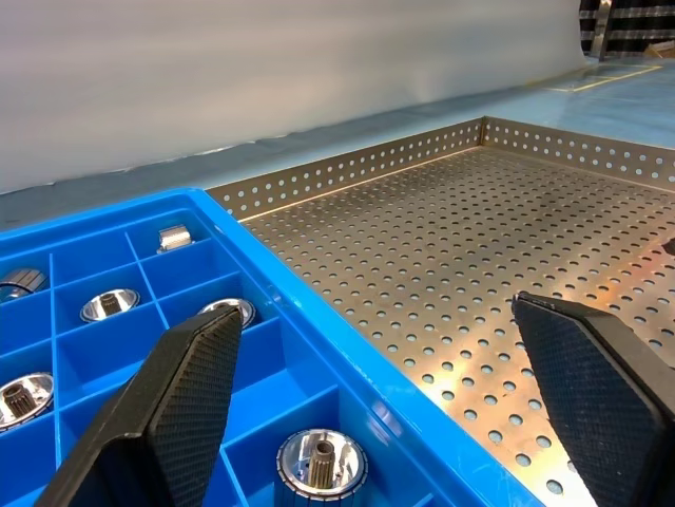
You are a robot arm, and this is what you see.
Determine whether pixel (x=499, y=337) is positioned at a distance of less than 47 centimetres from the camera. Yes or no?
yes
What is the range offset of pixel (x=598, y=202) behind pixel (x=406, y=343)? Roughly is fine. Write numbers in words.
seventeen centimetres
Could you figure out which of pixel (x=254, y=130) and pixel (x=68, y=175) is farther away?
pixel (x=254, y=130)
